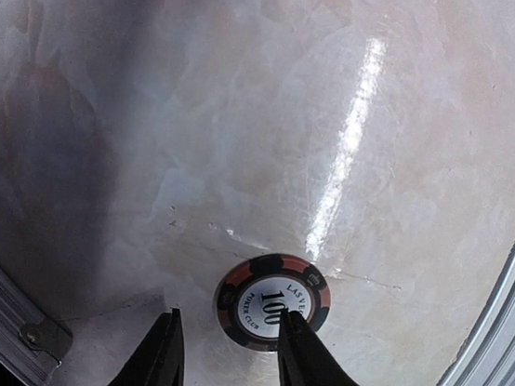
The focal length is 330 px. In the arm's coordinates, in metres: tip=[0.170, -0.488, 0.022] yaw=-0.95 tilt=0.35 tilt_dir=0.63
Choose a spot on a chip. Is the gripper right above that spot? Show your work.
Chip: pixel (269, 284)
Going straight down, the gripper lands at: (229, 306)
Offset right in the picture ≈ 0.013 m
Offset up in the picture ≈ 0.009 m
Picture right, in the arm's axes = (cos(yaw), sin(yaw)) = (cos(-0.95), sin(-0.95)) = (0.582, -0.813)
Picture up, in the arm's axes = (-sin(yaw), cos(yaw)) = (0.813, 0.582)
Move = offset right * picture right + offset up * picture up = 0.013 * (0.582, -0.813) + 0.009 * (0.813, 0.582) = (0.015, -0.005) m
New position = tip + move = (0.170, -0.488) + (0.015, -0.005) = (0.185, -0.493) m
Length of the move = sqrt(0.015^2 + (-0.005)^2) = 0.016 m
Lined up (within 0.02 m)? 0.016 < 0.02, so yes
